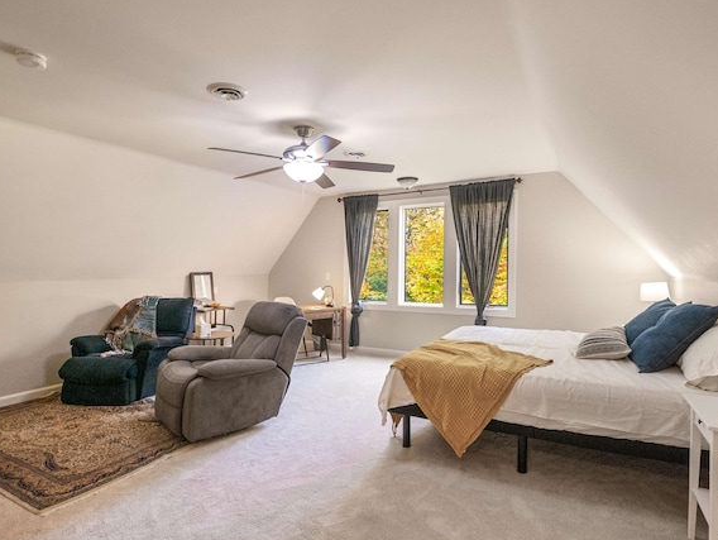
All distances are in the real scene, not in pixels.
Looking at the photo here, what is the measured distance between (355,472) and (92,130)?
3.39m

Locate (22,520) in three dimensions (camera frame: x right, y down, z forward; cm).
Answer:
(-176, 131, 223)

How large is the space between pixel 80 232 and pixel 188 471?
288 cm

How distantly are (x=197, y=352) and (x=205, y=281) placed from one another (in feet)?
8.12

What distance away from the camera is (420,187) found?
574cm

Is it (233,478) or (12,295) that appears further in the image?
(12,295)

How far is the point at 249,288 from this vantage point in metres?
6.97

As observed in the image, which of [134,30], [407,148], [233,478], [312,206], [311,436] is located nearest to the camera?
[134,30]

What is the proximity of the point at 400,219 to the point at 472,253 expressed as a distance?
4.18 feet

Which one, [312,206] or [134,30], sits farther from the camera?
[312,206]

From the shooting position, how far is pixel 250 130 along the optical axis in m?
3.54

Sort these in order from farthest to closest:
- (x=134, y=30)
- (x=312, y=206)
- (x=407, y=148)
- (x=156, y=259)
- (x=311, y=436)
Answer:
(x=312, y=206) → (x=156, y=259) → (x=407, y=148) → (x=311, y=436) → (x=134, y=30)

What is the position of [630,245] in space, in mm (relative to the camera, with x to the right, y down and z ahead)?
(3053, -271, 4519)

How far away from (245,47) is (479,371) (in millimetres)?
2400

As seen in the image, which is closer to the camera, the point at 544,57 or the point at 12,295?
the point at 544,57

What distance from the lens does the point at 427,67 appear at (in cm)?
238

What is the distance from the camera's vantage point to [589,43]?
63.8 inches

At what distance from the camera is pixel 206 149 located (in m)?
4.05

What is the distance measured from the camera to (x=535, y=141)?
3.74 meters

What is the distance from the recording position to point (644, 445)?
2.28m

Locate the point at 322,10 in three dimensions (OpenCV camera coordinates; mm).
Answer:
(-162, -1185, 1878)

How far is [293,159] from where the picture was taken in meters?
3.18

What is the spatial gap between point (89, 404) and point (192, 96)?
3.06 meters
